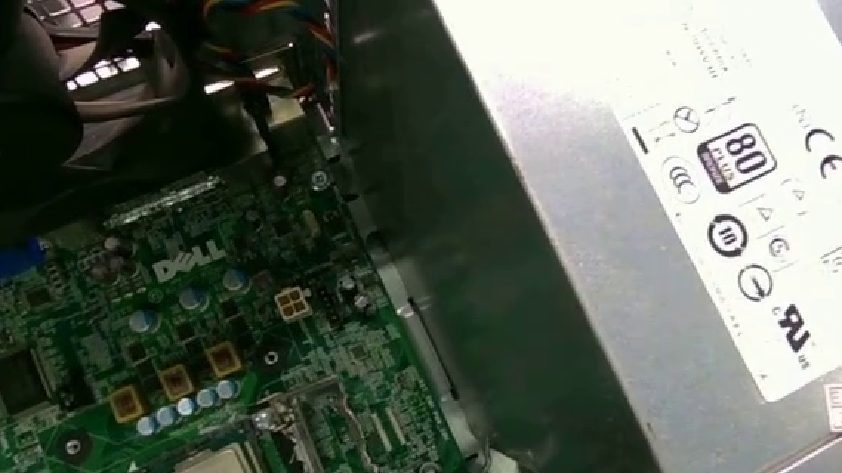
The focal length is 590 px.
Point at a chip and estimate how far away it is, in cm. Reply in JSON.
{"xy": [18, 379], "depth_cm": 20.6}
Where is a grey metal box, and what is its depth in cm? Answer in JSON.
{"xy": [567, 286], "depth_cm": 8.9}
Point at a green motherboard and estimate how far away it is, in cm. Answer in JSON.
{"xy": [193, 408], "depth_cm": 20.5}
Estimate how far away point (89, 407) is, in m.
0.209
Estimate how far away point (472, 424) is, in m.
0.226
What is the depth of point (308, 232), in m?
0.228
